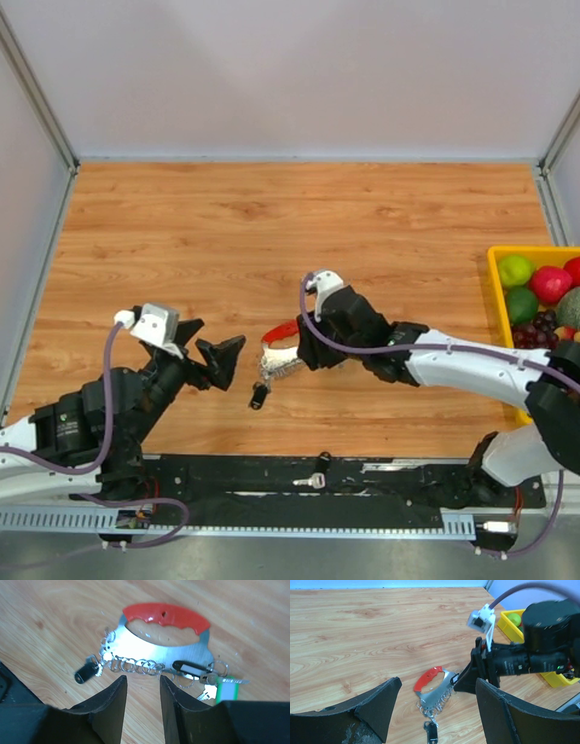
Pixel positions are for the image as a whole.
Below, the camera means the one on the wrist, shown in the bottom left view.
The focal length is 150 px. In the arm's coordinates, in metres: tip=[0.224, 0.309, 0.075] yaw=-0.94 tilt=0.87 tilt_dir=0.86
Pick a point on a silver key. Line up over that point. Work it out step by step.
Silver key: pixel (206, 692)
Spot straight below the gripper: (150, 672)
Gap right in the image ≈ 0.074 m
Gap up in the image ≈ -0.024 m
Image right, in the arm's axes = (cos(yaw), sin(yaw)) = (cos(-0.94), sin(-0.94)) = (0.590, -0.808)
Image up, in the arm's axes = (-sin(yaw), cos(yaw)) = (0.808, 0.590)
Move = gap right * image right + gap up * image up = 0.074 * (0.590, -0.808) + (-0.024) * (0.808, 0.590) = (0.024, -0.074) m
New position = tip + move = (0.224, 0.309) + (0.024, -0.074) = (0.248, 0.235) m
Length of the move = sqrt(0.024^2 + (-0.074)^2) = 0.078 m
Lined up to begin with (within 0.02 m)? 0.078 >= 0.02, so no
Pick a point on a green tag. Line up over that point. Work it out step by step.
Green tag: pixel (227, 690)
Spot straight below the gripper: (150, 672)
Gap right in the image ≈ 0.096 m
Gap up in the image ≈ -0.018 m
Image right, in the arm's axes = (cos(yaw), sin(yaw)) = (cos(-0.94), sin(-0.94)) = (0.590, -0.808)
Image up, in the arm's axes = (-sin(yaw), cos(yaw)) = (0.808, 0.590)
Move = gap right * image right + gap up * image up = 0.096 * (0.590, -0.808) + (-0.018) * (0.808, 0.590) = (0.042, -0.088) m
New position = tip + move = (0.224, 0.309) + (0.042, -0.088) = (0.266, 0.221) m
Length of the move = sqrt(0.042^2 + (-0.088)^2) = 0.098 m
Lined up to begin with (within 0.02 m)? 0.098 >= 0.02, so no
